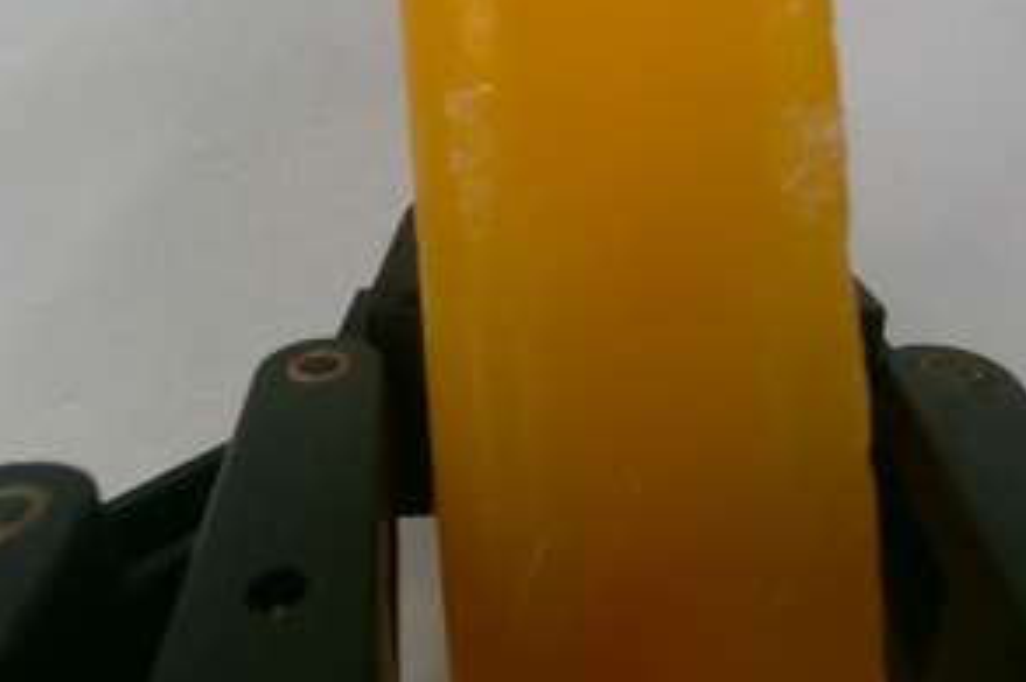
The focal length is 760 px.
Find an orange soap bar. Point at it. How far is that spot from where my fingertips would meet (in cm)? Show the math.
Where the fingertips would meet: pixel (576, 236), depth ≈ 10.8 cm
Orange soap bar: pixel (653, 477), depth ≈ 6.8 cm
Ahead = object depth − fingertip depth = 6.8 − 10.8 = -4.0 cm
Right of the fingertips ≈ 0.5 cm
Down from the fingertips ≈ 2.3 cm
Straight-line distance = √(ahead² + right² + down²) = √((-4.0)² + 0.5² + 2.3²) = 4.6 cm
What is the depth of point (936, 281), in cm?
11.8
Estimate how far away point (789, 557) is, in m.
0.069
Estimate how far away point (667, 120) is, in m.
0.067
